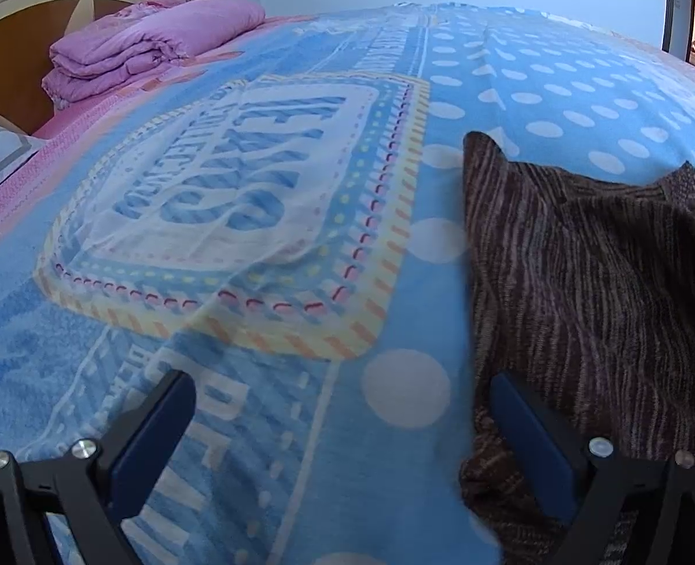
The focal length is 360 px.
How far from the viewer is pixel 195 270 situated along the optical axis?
0.165 metres

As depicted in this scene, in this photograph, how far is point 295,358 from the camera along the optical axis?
0.127m

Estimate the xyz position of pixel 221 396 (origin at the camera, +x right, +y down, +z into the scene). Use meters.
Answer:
(-0.045, 0.041, 0.118)

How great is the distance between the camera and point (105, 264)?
178mm

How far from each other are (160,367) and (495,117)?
275 millimetres

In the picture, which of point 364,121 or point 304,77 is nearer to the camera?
point 364,121

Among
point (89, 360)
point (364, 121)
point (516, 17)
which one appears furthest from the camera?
point (516, 17)

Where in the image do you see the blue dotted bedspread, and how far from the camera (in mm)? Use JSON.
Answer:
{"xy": [552, 97], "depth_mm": 269}

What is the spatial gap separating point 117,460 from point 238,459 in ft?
0.161

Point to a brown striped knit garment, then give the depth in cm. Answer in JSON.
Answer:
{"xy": [610, 282], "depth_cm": 12.5}

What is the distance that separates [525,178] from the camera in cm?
16.1

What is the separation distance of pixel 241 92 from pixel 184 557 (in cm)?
39.2

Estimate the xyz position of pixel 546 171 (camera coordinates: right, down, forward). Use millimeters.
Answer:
(117, -64, 176)

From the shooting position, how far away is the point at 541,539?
7.1 cm

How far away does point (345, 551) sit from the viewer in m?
0.081

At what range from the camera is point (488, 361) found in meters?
0.113

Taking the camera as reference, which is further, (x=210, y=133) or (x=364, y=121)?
(x=210, y=133)

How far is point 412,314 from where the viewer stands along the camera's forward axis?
0.134m

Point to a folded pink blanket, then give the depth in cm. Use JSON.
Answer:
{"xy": [153, 45], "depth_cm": 53.8}

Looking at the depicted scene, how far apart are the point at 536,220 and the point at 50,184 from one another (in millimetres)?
440
